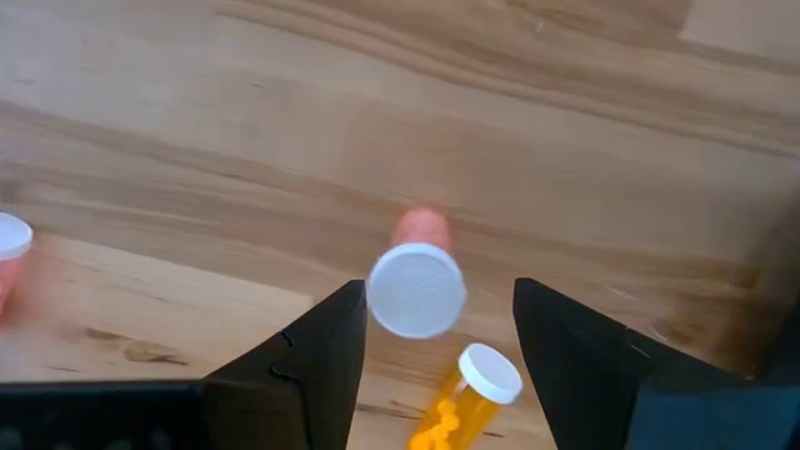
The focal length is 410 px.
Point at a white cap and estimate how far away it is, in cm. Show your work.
Position in the image: (415, 281)
Endpoints: (416, 243), (416, 338)
Span in pixels = 338 - 243 = 95 px
Real span ≈ 2.6 cm
Distance = focal length * real span / span in pixels = 410 * 2.6 / 95 = 11.2 cm
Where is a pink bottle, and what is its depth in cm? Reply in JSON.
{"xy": [15, 230], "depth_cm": 17.7}
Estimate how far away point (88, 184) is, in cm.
17.4
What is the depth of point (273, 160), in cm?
16.7
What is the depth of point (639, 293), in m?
0.174
